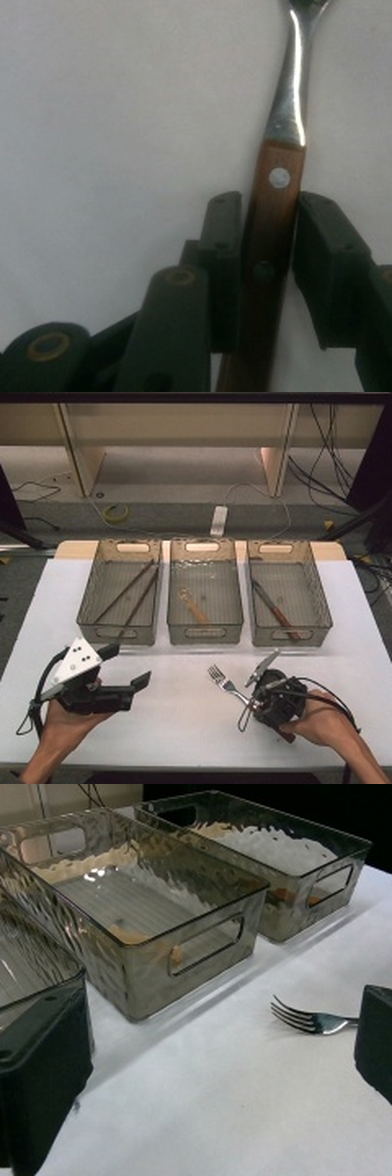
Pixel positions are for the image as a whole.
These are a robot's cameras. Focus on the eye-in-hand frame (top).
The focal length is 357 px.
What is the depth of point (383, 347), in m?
0.058
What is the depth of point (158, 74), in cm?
11.1
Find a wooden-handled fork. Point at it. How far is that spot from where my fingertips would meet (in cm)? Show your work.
Where the fingertips would meet: pixel (266, 217), depth ≈ 11.2 cm
Wooden-handled fork: pixel (276, 203), depth ≈ 8.9 cm
Forward = object depth - fingertip depth = 8.9 - 11.2 = -2.3 cm
Right of the fingertips ≈ 0.1 cm
Down from the fingertips ≈ -0.5 cm
Distance = √(forward² + right² + down²) = √((-2.3)² + 0.1² + (-0.5)²) = 2.4 cm
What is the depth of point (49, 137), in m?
0.112
